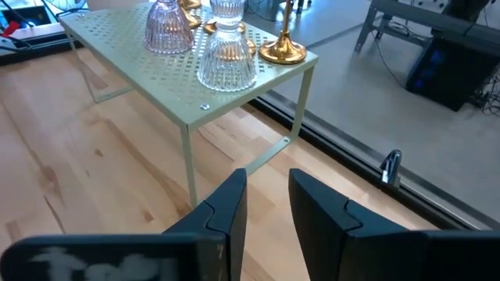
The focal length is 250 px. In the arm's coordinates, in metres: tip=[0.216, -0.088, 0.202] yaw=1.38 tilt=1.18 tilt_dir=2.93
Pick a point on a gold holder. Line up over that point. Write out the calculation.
Gold holder: at (282, 51)
Going straight down, the gripper lands: below the picture
Gap right in the picture ≈ 0.035 m
Gap up in the picture ≈ 0.255 m
Picture right, in the arm's axes = (cos(yaw), sin(yaw)) = (cos(1.38), sin(1.38)) = (0.190, 0.982)
Picture up, in the arm's axes = (-sin(yaw), cos(yaw)) = (-0.982, 0.190)
Move = gap right × picture right + gap up × picture up = 0.035 × (0.190, 0.982) + 0.255 × (-0.982, 0.190) = (-0.244, 0.083) m
Goal = tip + move = (0.216, -0.088) + (-0.244, 0.083) = (-0.028, -0.005) m
Distance to move = √((-0.244)² + 0.083²) = 0.258 m
Lined up already (within 0.02 m)? 0.258 ≥ 0.02, so no
